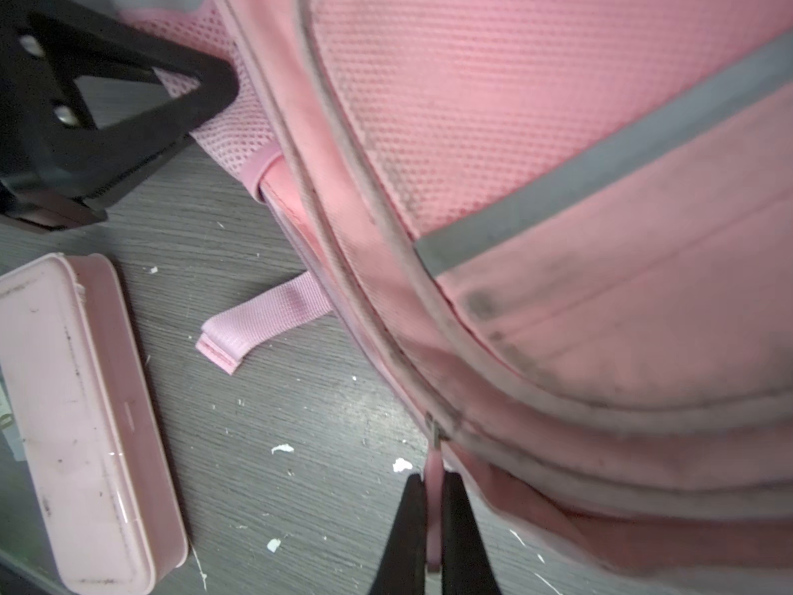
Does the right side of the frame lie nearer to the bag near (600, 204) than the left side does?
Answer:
yes
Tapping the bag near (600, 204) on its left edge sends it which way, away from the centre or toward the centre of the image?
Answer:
away from the centre
